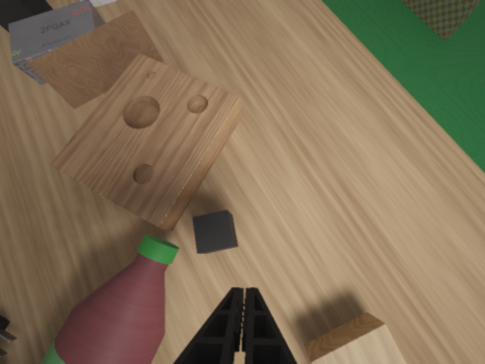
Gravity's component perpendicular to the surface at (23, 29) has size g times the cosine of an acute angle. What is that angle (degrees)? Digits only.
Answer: 0
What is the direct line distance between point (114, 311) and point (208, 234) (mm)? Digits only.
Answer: 82
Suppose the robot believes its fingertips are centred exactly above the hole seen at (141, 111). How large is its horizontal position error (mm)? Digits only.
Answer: 193
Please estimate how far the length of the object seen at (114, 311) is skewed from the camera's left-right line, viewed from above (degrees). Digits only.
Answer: 65
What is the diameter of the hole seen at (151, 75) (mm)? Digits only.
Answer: 10
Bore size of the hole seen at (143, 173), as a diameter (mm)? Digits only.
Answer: 20
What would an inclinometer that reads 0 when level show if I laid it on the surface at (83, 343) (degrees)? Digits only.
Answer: 2
